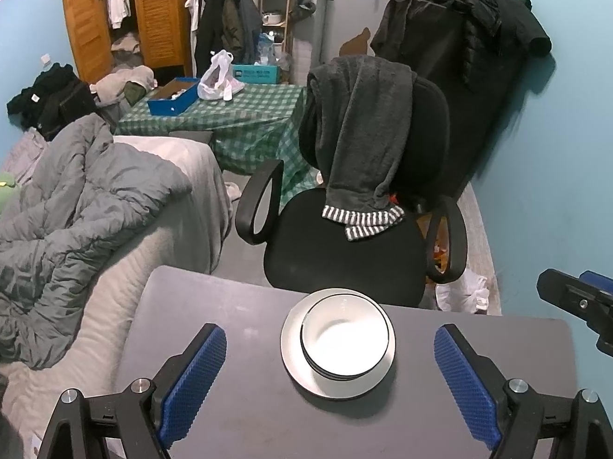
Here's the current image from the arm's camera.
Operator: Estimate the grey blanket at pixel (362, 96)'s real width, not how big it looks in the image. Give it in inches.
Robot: About 10.0 in.
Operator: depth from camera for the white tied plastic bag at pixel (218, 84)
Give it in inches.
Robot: About 53.8 in.
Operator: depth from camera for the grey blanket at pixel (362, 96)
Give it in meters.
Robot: About 0.682 m.
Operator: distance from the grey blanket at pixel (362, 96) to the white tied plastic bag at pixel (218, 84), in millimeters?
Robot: About 1138 mm.
